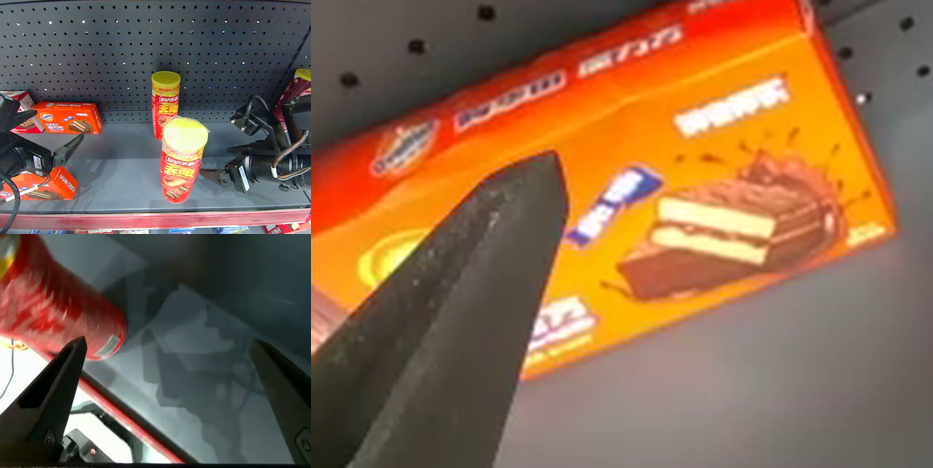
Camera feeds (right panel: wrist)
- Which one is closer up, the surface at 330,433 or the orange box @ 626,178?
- The surface at 330,433.
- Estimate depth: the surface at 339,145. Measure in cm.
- 32.5 centimetres.
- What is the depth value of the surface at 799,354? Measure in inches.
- 12.6 inches.
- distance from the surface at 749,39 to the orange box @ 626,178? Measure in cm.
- 5.8 centimetres.
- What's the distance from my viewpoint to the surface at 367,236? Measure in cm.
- 30.3 centimetres.
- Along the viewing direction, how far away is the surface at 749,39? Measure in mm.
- 268 millimetres.
